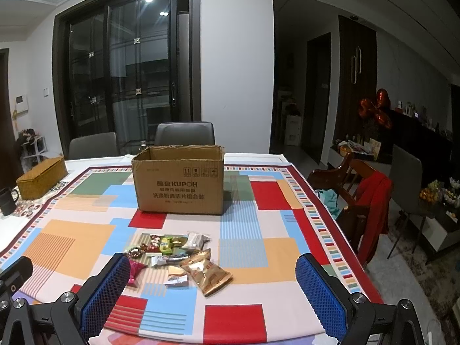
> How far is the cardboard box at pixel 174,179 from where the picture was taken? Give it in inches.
It's 19.1 in away.
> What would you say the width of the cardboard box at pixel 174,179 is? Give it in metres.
I'd say 0.228 m.
